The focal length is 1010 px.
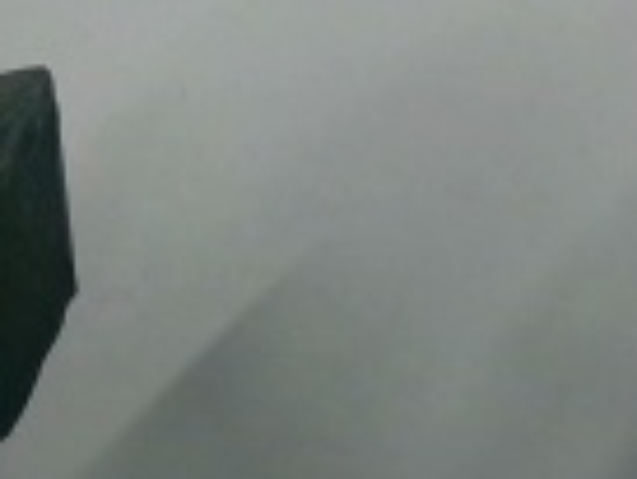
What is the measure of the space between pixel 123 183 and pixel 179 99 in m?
0.015

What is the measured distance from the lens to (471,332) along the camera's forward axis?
0.119m

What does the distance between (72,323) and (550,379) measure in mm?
57

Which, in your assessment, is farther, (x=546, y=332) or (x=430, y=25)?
(x=430, y=25)

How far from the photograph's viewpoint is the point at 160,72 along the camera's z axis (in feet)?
0.462

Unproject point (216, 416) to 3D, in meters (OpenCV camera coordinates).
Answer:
(-0.011, 0.020, 0.116)

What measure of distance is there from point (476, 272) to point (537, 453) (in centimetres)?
2.3

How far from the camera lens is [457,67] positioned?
138 millimetres

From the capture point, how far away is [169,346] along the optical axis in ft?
0.396

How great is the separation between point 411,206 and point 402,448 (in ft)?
0.102

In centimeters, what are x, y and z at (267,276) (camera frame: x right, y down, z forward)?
(-0.6, 0.4, 12.4)

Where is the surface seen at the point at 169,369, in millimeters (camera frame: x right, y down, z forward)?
(-17, 15, 120)

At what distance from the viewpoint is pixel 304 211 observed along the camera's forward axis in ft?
0.421

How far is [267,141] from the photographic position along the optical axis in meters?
0.134

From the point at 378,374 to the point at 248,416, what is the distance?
1.6 centimetres

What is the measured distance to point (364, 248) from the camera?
125 mm

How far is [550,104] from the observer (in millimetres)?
134

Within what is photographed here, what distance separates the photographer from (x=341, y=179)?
13.0cm

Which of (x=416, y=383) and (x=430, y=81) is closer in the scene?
(x=416, y=383)

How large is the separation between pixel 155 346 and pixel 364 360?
0.081 feet
